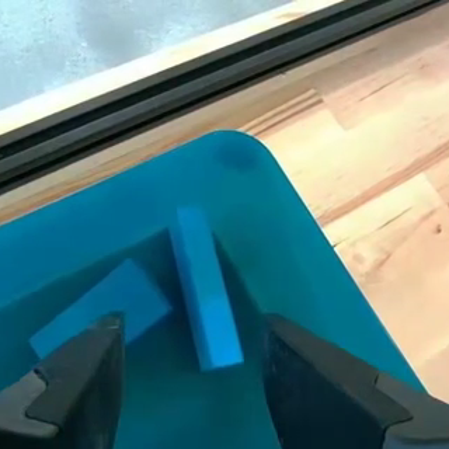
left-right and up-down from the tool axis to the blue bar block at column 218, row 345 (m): right by 0.02, down by 0.05
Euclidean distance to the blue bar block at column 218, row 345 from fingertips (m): 0.10
